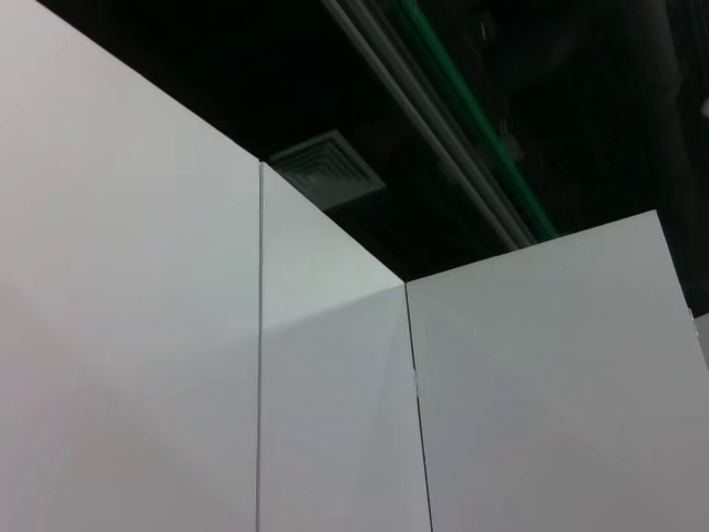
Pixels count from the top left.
the surface at (555, 497) range from camera: 103.1cm.
the surface at (123, 365) vs the surface at (557, 411) nearer: The surface at (123, 365).
the surface at (625, 229) z-depth: 121.1cm.
estimated depth of the surface at (399, 307): 131.7cm.
